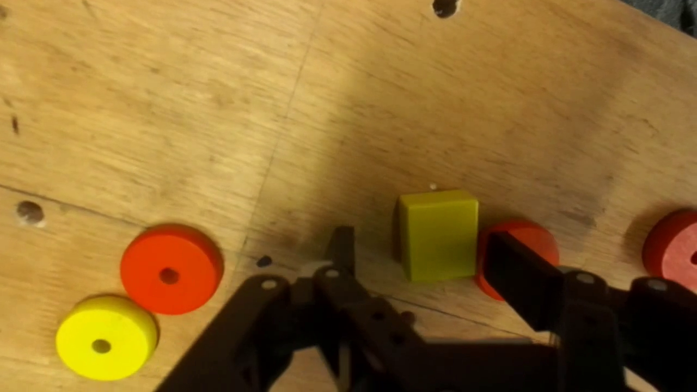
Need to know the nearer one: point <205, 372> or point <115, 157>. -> point <205, 372>
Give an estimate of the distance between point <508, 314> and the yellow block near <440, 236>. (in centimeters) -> 6.5 cm
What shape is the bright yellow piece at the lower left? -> Round disc with a centre hole
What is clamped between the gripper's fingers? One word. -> Nothing
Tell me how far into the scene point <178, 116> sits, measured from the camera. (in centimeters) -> 14.5 cm
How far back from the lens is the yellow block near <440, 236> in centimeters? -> 15.2 cm
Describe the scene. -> A black gripper reaches over a worn wooden surface with a few dark holes in it. A yellow rectangular block sits near the gripper's fingers, with a red piece partly hidden beside it. A red disc and a yellow disc lie at the lower left, and another red piece is at the right edge.
